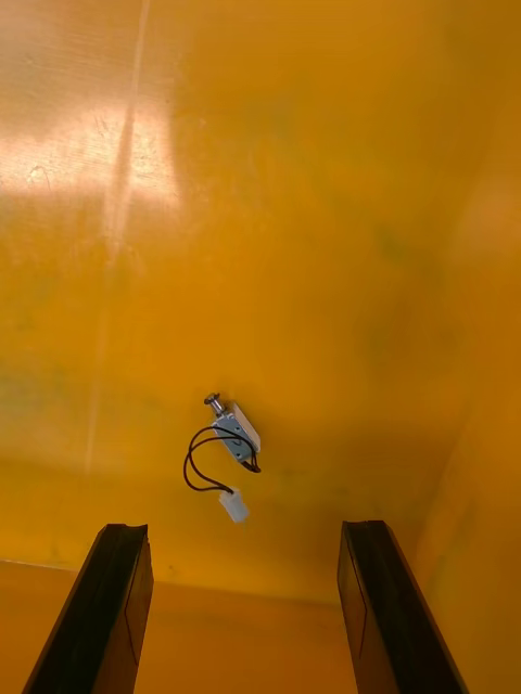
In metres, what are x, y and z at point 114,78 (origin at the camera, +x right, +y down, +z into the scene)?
(-0.044, -0.083, 0.136)

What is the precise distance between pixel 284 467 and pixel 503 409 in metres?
0.089

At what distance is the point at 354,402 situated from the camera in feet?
0.564

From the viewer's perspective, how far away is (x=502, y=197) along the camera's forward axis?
0.151 metres

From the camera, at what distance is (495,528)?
0.505 ft

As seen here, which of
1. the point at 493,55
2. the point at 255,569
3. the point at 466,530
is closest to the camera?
the point at 493,55

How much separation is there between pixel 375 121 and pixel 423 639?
0.143 meters

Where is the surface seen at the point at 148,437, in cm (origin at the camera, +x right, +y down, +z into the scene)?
(-4.1, 4.1, 17.3)

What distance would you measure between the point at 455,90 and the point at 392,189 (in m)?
0.037

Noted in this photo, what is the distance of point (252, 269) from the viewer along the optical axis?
0.508 feet

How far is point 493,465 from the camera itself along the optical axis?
16.1 cm

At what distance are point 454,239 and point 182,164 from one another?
0.329 feet

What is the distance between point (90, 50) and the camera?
0.436ft

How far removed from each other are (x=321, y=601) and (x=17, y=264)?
19.8cm

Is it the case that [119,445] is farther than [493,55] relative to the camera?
Yes

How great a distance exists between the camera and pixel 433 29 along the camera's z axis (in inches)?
5.33

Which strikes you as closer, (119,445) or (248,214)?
(248,214)

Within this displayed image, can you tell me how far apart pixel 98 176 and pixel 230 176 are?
4.5 centimetres

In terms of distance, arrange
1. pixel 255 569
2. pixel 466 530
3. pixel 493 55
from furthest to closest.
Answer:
pixel 255 569
pixel 466 530
pixel 493 55

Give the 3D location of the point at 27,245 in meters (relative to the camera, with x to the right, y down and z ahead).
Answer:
(-0.078, -0.032, 0.149)

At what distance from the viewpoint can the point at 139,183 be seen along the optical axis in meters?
0.145

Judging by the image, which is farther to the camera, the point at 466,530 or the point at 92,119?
the point at 466,530

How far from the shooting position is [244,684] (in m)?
0.163
